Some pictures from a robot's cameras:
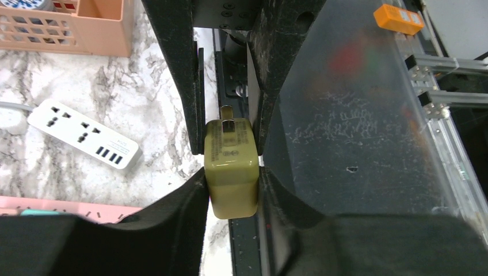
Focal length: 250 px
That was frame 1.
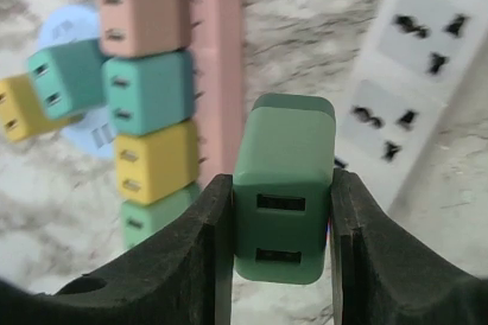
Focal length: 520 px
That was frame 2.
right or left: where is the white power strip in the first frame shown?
left
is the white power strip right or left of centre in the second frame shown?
right
